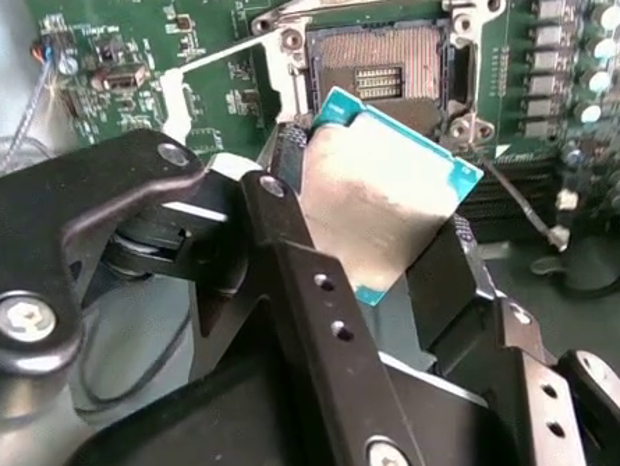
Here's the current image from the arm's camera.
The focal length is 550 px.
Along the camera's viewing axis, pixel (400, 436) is 6.6cm out.
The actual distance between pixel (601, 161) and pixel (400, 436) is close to 23.9cm.
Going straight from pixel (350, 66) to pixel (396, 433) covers 19.4cm.
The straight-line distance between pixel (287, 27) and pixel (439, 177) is 11.3cm.
